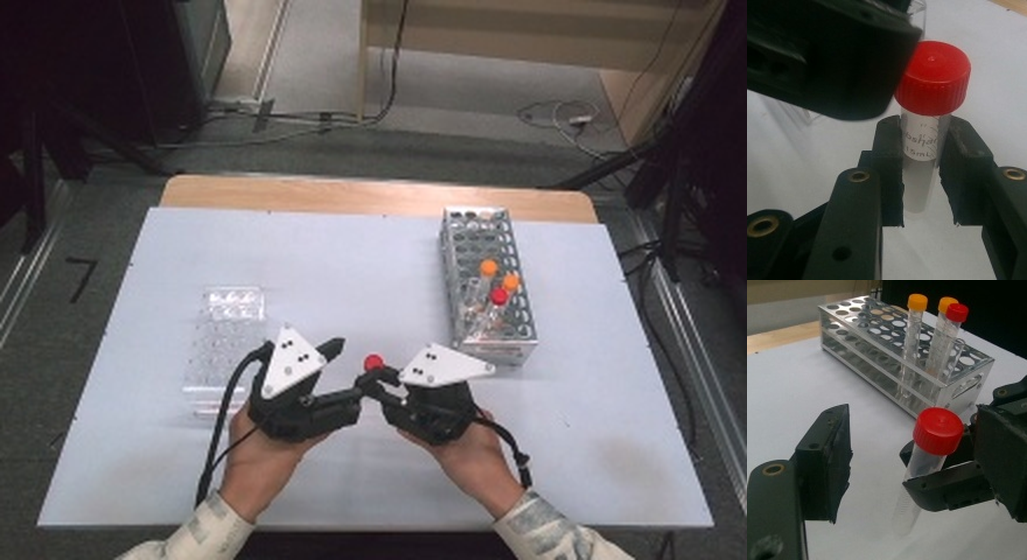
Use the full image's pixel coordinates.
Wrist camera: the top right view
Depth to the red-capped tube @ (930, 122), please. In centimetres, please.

6.9 centimetres

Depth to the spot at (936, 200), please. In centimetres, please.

19.5 centimetres

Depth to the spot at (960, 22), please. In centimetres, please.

36.9 centimetres

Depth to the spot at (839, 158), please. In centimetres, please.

22.6 centimetres

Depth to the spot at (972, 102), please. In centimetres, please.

26.1 centimetres

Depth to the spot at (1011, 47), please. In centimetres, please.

32.3 centimetres

